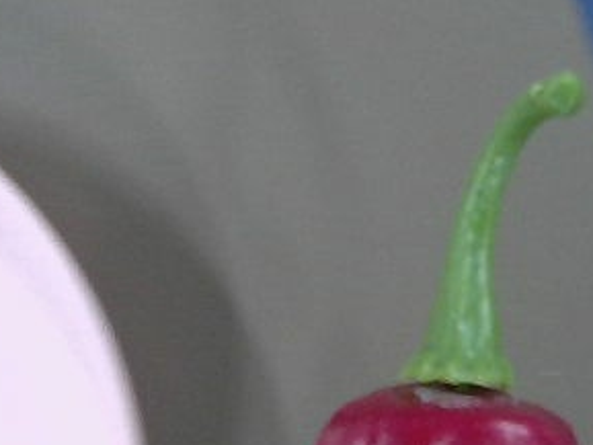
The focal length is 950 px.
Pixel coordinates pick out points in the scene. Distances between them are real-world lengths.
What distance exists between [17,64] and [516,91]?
0.405ft

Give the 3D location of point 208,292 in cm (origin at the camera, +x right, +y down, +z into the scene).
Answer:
(-2.1, 1.7, 23.4)

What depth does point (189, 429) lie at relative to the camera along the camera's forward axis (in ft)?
0.768

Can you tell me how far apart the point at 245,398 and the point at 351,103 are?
0.076 metres

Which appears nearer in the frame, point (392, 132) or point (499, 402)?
point (499, 402)

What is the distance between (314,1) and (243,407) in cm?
10.0

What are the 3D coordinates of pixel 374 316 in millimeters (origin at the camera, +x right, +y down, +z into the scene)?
(19, 23, 228)

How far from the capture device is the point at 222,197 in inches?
9.20

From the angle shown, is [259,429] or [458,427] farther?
[259,429]

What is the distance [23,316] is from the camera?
0.233 meters

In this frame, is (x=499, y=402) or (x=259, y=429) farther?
(x=259, y=429)

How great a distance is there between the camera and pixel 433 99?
226mm

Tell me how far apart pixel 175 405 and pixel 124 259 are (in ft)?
0.124

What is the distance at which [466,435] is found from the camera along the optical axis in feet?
0.401

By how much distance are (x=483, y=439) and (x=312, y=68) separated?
0.128 meters

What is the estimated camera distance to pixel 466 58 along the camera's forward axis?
0.736ft

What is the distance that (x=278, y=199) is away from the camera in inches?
9.12

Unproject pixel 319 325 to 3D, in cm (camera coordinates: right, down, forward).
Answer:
(0.6, 2.5, 23.0)

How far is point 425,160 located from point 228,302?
0.193ft

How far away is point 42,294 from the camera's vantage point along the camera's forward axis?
23.0 cm

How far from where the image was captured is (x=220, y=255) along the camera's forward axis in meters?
0.233
